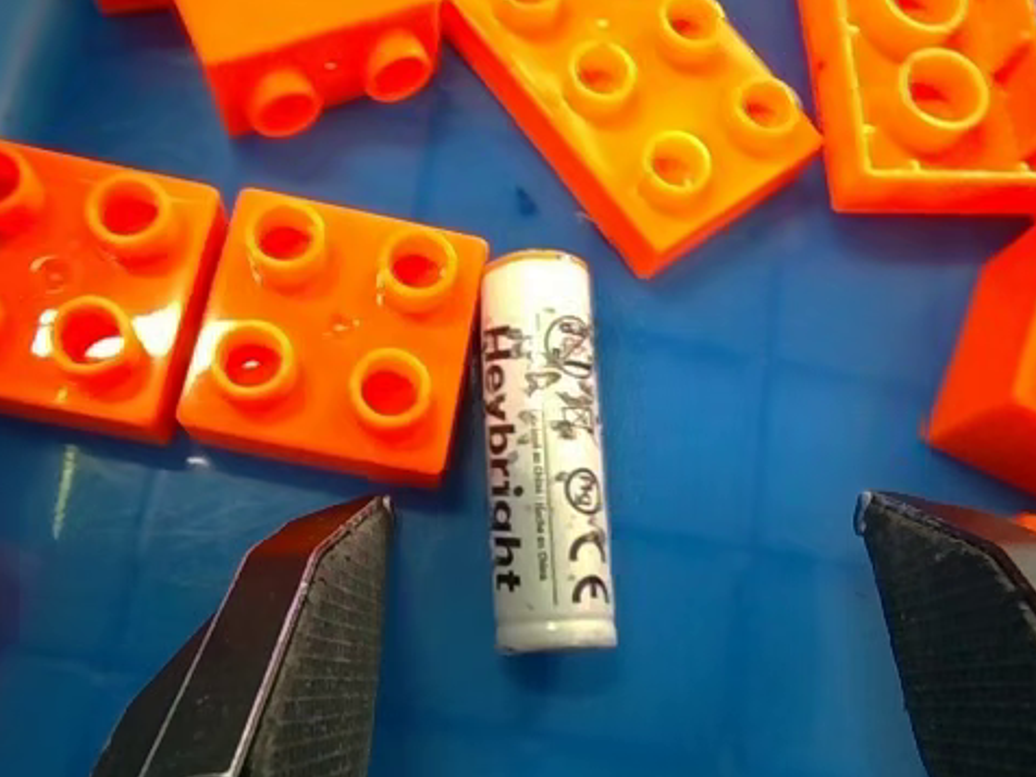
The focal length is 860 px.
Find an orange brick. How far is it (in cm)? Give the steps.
Pixel: (51, 297)
Edges: (24, 414), (79, 158)
Size in pixels = √((79 - 24)² + (414 - 158)²) = 262 px
Actual size ≈ 3.0 cm
Depth = focal length · actual size / size in pixels = 860 · 3.0 / 262 = 9.8 cm
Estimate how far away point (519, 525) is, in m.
0.10
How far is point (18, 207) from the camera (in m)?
0.09
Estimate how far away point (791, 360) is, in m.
0.12
